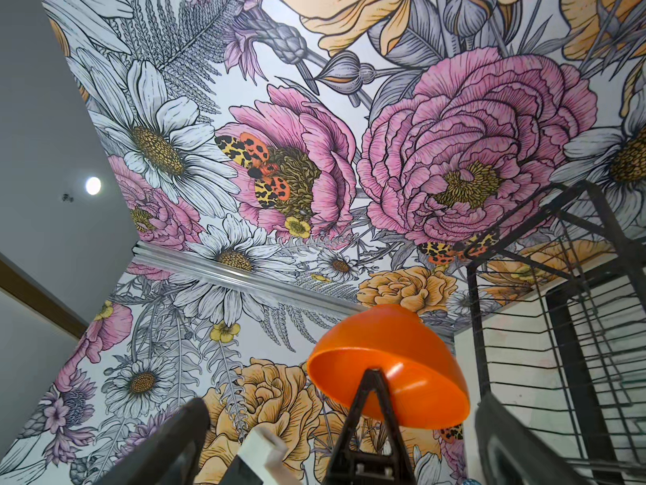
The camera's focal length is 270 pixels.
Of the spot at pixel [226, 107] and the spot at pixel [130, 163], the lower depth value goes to the spot at pixel [226, 107].
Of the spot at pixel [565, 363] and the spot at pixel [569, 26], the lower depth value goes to the spot at pixel [569, 26].
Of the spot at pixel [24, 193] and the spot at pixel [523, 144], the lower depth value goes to the spot at pixel [523, 144].
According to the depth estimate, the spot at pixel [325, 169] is 48 centimeters from the camera.
